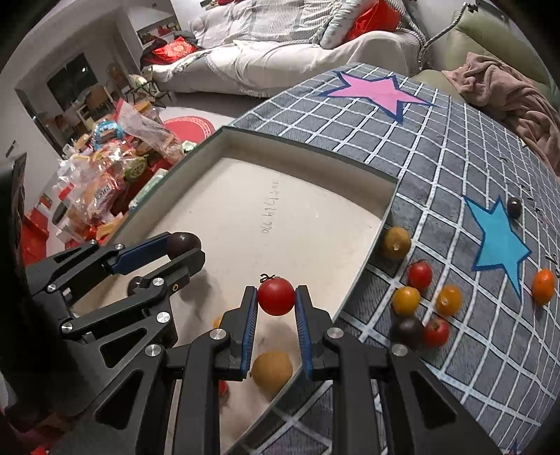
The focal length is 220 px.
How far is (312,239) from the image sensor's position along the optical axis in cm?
17.4

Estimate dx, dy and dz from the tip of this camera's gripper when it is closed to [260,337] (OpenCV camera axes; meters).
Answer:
(-0.011, 0.034, 0.014)

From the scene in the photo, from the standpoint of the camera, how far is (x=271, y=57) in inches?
33.40

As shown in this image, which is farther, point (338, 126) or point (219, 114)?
point (219, 114)

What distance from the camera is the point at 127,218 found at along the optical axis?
186 millimetres

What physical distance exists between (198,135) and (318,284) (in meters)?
0.710

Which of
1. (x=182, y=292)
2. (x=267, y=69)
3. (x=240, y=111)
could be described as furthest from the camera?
(x=240, y=111)

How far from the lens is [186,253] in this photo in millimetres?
141

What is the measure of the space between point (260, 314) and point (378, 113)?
1.029 ft

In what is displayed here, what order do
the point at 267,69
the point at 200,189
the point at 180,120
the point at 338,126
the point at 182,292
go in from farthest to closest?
1. the point at 267,69
2. the point at 180,120
3. the point at 338,126
4. the point at 200,189
5. the point at 182,292

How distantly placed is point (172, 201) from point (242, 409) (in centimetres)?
21.7

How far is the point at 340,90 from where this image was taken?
0.307m

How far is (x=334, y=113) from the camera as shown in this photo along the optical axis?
0.879 feet

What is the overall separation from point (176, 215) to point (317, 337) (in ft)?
0.645

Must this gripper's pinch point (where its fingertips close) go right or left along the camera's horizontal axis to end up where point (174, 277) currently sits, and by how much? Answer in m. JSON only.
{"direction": "left", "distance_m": 0.064}

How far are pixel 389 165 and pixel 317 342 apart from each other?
0.678 feet

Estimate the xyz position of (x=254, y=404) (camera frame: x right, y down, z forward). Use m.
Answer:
(-0.014, 0.117, 0.119)

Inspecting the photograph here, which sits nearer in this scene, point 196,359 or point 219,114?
point 196,359

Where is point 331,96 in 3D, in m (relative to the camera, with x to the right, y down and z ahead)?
(0.097, -0.243, 0.298)

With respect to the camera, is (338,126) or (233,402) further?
(338,126)

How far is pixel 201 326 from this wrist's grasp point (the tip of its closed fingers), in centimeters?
7.2

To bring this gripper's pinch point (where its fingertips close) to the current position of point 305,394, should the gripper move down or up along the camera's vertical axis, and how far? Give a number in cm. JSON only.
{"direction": "down", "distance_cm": 7.1}

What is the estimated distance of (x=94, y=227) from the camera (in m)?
0.436

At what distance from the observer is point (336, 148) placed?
0.227m

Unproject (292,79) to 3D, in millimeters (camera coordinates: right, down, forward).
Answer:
(90, -809, 869)

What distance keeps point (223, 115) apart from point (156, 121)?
98.5 cm

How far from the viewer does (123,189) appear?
0.461 m
